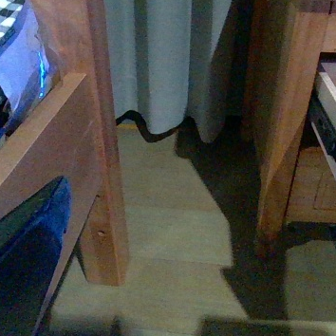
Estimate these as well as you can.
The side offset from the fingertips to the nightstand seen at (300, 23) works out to 0.119 m right.
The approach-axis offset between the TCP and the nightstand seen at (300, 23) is 0.334 m.
